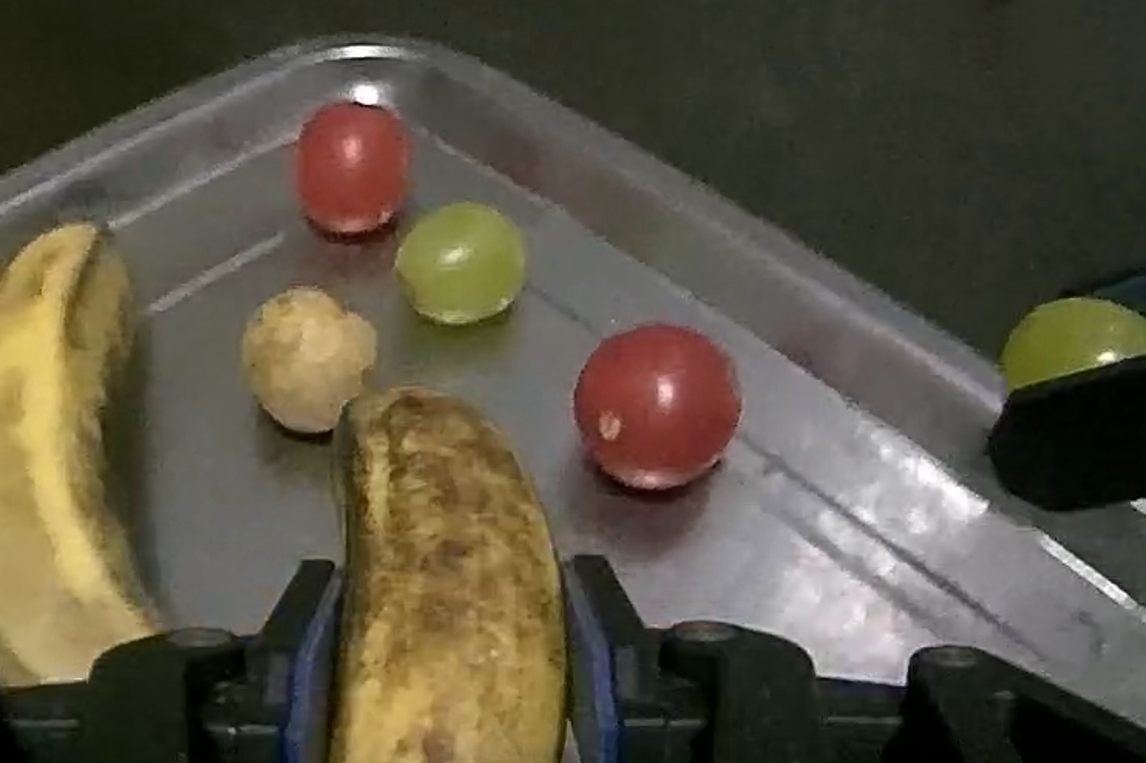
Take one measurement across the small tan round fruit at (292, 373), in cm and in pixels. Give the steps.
Real span ≈ 2.6 cm
Endpoints: (265, 413), (340, 304)
Apparent span = √((340 - 265)² + (413 - 304)²) = 132 px
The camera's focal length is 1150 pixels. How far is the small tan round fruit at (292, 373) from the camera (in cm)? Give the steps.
Distance = focal length × real span / apparent span = 1150 × 2.6 / 132 = 22.7 cm
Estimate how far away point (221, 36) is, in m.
0.355
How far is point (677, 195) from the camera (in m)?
0.263
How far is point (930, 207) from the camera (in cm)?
28.8
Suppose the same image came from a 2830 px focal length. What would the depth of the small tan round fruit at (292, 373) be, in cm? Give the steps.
Distance = focal length × real span / apparent span = 2830 × 2.6 / 132 = 55.7 cm
